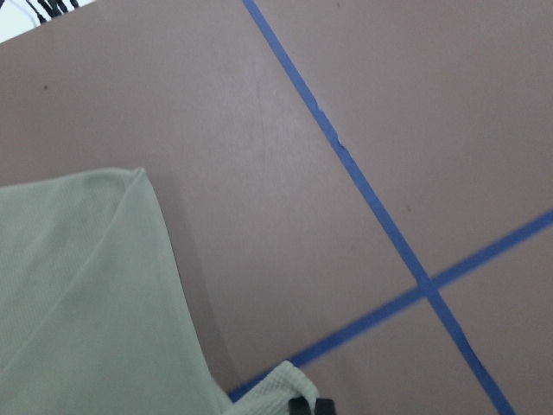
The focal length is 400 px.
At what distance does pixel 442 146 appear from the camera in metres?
0.341

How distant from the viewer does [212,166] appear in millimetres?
342

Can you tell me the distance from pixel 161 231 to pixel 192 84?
145 millimetres

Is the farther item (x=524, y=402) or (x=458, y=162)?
(x=458, y=162)

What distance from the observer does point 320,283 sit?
0.303 meters

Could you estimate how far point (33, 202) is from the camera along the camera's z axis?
33.5 cm

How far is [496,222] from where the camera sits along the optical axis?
31.5cm

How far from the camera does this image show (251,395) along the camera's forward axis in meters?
0.180

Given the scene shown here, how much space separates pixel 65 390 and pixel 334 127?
290mm

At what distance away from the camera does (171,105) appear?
366mm

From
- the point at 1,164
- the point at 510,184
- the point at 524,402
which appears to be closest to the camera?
the point at 524,402

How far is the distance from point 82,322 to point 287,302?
15.2cm

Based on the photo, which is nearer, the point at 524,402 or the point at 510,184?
the point at 524,402

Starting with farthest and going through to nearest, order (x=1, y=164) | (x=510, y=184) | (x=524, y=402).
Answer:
(x=1, y=164)
(x=510, y=184)
(x=524, y=402)

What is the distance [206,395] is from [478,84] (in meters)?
0.345

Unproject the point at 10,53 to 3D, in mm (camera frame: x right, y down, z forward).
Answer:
(-265, -152, 394)

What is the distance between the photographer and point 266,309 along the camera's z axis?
0.977 feet

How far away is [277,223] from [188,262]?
0.076 meters

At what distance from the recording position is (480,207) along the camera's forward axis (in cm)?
32.0

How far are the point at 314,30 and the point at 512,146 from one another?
21.1cm

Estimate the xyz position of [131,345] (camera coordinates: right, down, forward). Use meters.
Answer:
(-0.104, 0.100, 0.286)

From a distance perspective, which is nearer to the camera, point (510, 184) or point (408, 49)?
point (510, 184)

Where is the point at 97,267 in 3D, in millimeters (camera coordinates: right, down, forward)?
(-139, 47, 307)
